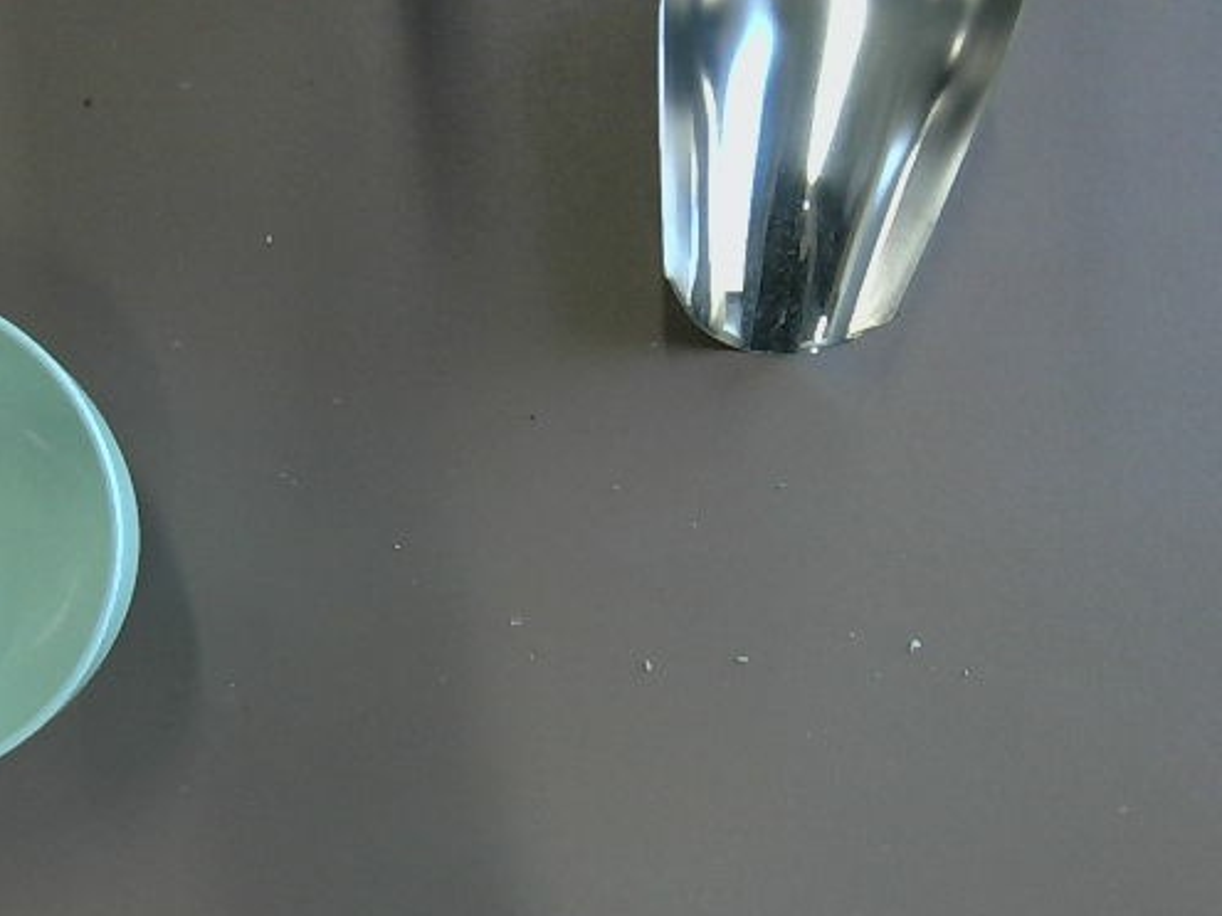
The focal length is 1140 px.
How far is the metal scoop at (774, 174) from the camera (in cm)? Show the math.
Real size ≈ 8.2 cm
Edges: (662, 174), (954, 174)
Size in pixels = 954 - 662 = 292 px
Depth = focal length * real size / size in pixels = 1140 * 8.2 / 292 = 32.0 cm
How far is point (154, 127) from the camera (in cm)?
35.2
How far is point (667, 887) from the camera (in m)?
0.354
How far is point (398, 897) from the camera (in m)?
0.357
